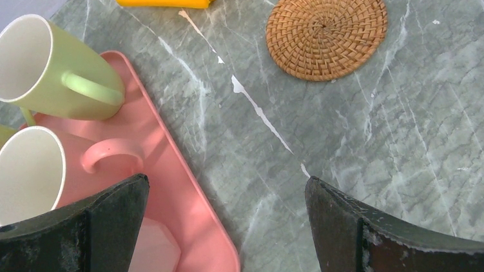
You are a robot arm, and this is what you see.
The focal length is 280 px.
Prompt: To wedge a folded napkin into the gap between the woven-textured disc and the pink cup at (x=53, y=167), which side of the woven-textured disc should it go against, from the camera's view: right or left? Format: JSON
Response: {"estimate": "left"}

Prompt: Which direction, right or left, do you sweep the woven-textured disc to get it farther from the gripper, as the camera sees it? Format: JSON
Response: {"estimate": "right"}

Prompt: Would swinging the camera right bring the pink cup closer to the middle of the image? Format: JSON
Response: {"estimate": "no"}

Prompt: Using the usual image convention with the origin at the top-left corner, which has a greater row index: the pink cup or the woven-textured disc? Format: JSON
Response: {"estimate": "the pink cup"}

